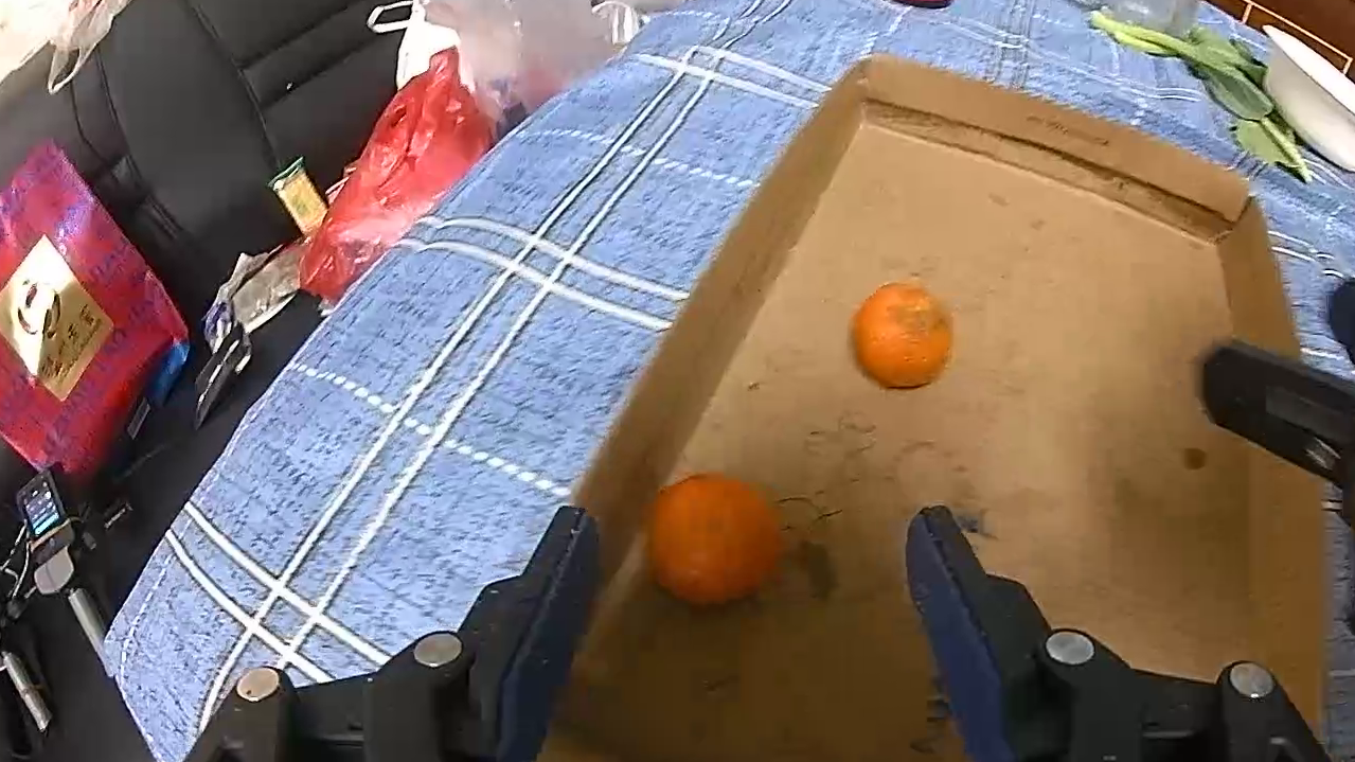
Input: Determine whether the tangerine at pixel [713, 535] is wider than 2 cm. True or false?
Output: true
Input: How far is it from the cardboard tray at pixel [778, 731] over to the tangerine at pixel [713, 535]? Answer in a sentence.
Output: My estimate is 5.5 cm.
